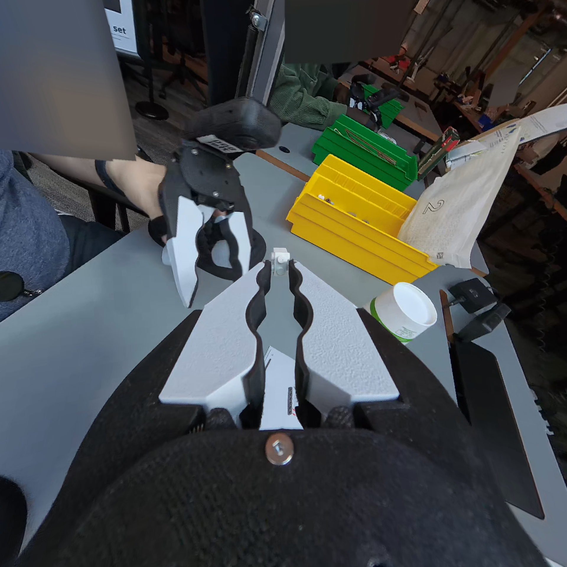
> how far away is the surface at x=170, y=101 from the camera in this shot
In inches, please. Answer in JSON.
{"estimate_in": 87.9}
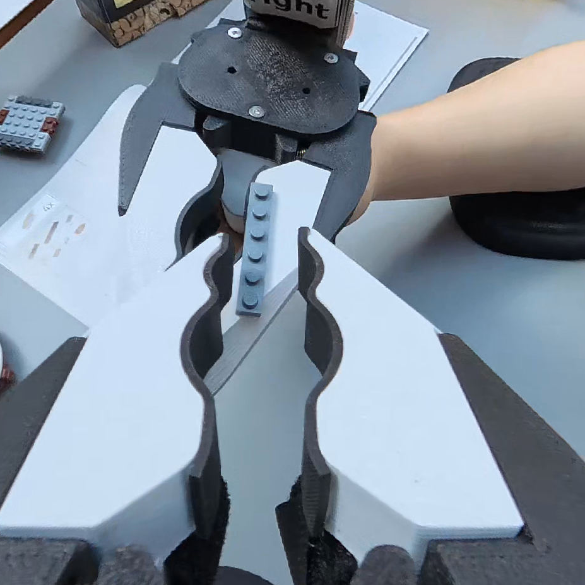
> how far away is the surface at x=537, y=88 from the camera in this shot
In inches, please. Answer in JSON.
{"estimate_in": 12.6}
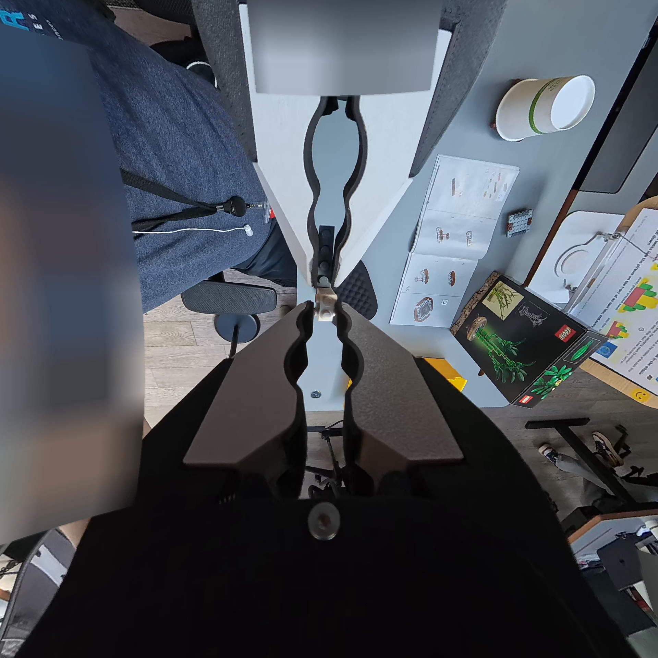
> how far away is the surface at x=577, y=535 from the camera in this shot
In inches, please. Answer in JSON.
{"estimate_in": 72.5}
